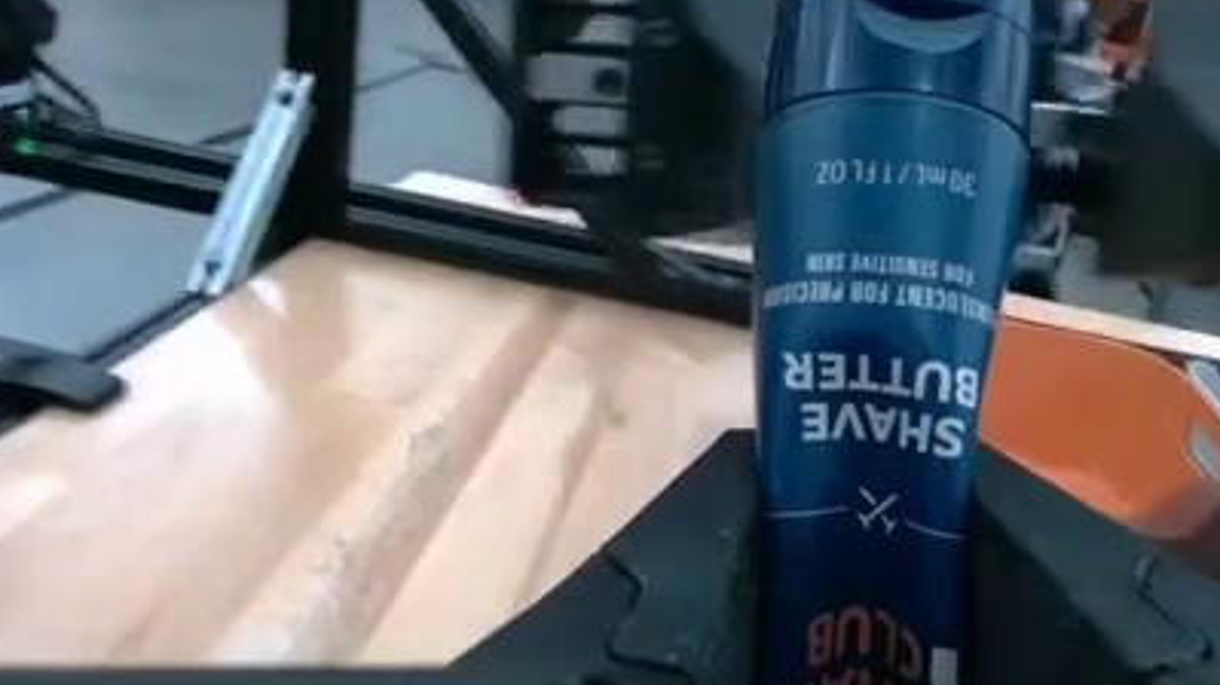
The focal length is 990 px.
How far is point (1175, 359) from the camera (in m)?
0.728
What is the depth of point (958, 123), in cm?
9.4
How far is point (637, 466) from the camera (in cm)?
47.4
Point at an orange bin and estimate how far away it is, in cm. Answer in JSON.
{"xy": [1099, 414], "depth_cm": 52.4}
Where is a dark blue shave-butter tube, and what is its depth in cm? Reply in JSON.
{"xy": [897, 114], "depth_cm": 9.4}
